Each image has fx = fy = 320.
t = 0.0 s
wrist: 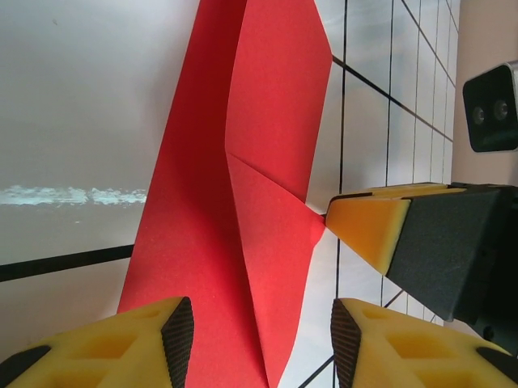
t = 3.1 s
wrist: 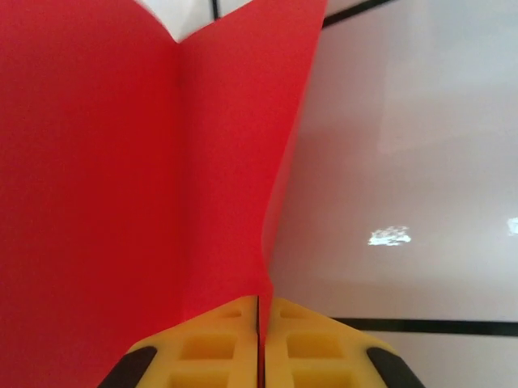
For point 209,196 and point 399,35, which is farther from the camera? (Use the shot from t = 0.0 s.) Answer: point 399,35
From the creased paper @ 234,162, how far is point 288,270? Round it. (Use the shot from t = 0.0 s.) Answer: 7 centimetres
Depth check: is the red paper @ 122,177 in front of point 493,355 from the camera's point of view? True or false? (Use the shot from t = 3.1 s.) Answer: false
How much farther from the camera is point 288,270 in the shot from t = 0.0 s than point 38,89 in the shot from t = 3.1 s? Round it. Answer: 8 centimetres
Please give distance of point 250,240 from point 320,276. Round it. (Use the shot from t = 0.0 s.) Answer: 8 centimetres
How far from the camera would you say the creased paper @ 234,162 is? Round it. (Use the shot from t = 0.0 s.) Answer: 13 centimetres
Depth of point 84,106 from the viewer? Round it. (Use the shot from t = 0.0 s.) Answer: 9 centimetres
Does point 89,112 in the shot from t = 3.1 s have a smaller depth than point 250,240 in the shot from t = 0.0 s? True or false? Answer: true
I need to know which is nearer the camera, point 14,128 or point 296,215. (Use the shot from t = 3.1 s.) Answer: point 14,128
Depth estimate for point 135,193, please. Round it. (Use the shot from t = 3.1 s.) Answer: 11 centimetres
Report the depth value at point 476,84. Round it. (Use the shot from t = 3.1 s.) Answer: 9 centimetres
